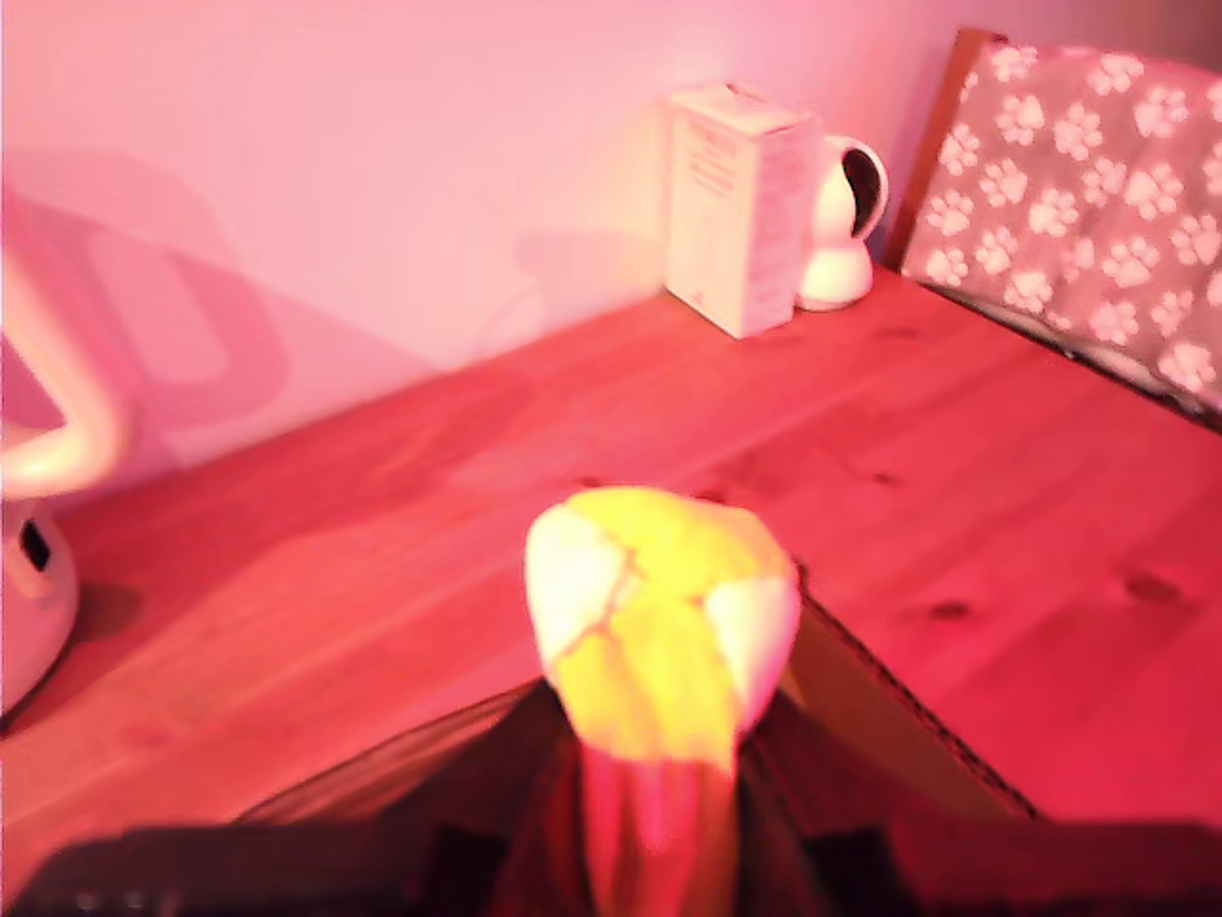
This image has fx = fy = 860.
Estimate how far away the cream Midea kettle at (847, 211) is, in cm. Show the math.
Actual size: about 11.4 cm
Endpoints: (835, 305), (857, 140)
Apparent size = sqrt((857 - 835)^2 + (305 - 140)^2) = 166 px
Depth = focal length * actual size / apparent size = 860 * 11.4 / 166 = 59.1 cm
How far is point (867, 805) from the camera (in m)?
0.078
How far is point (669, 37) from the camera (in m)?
0.547
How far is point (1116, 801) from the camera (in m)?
0.359
